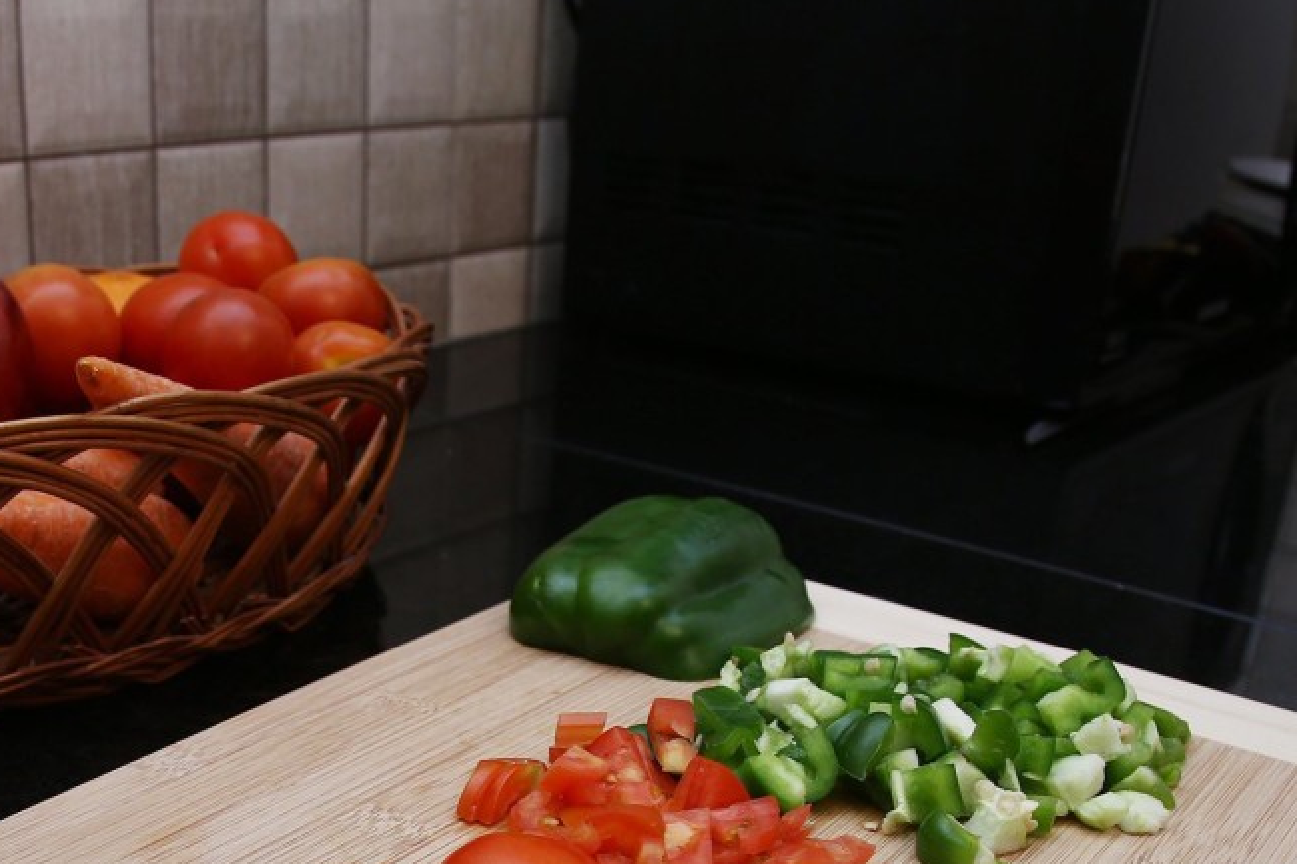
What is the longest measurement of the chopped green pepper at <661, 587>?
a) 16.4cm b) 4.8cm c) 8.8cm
c
